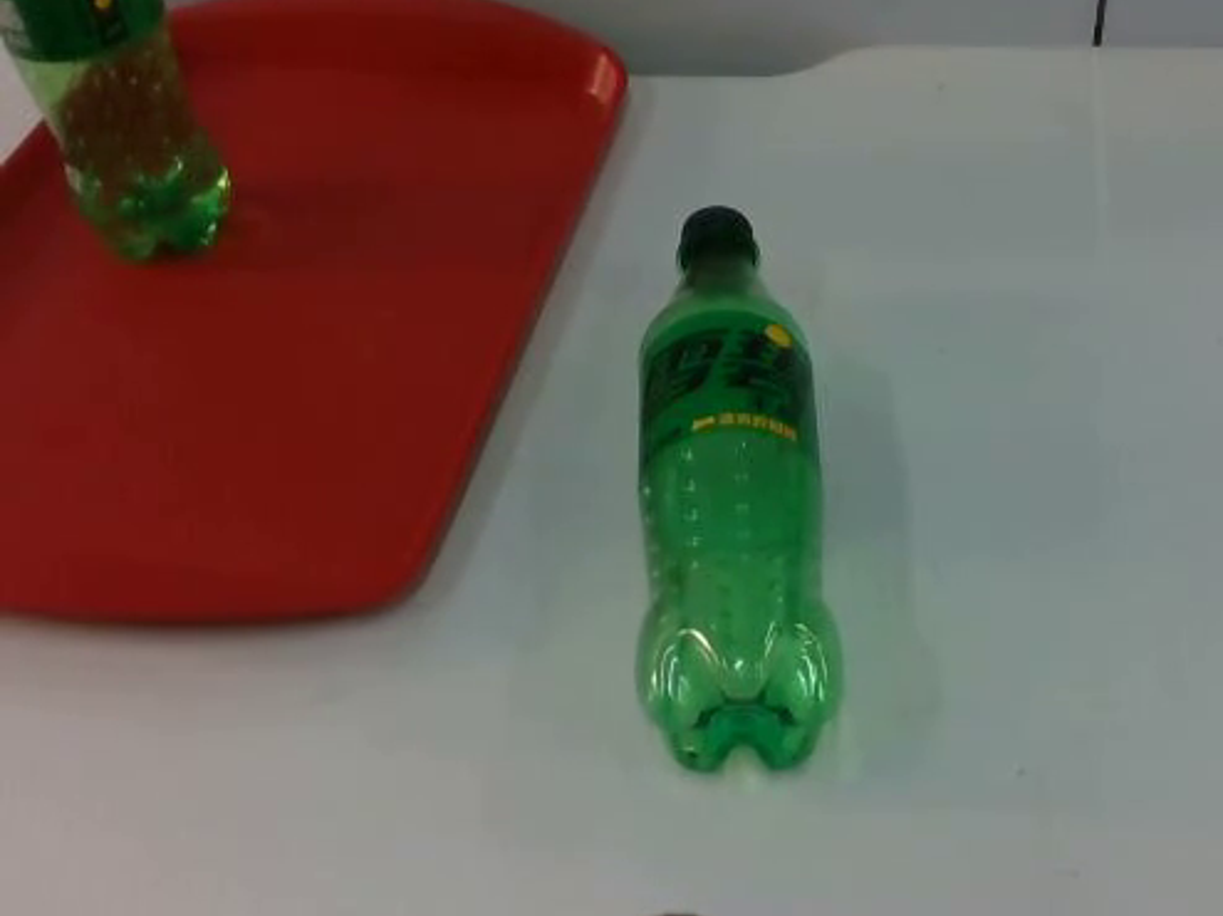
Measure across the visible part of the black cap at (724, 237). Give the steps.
Actual span ≈ 2.7 cm
Edges: (682, 240), (754, 235)
Span in pixels = √((754 − 682)² + (240 − 235)²) = 72 px
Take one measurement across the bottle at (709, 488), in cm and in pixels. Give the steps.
Actual span ≈ 5.8 cm
Edges: (642, 488), (820, 488)
Span in pixels = 820 − 642 = 178 px
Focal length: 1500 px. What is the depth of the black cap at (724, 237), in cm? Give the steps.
Distance = focal length × actual span / span in pixels = 1500 × 2.7 / 72 = 56.3 cm
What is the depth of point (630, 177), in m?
0.67
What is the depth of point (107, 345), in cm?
59.8
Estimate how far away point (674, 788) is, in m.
0.46
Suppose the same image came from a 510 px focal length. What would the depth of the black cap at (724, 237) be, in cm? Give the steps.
Distance = focal length × actual span / span in pixels = 510 × 2.7 / 72 = 19.1 cm
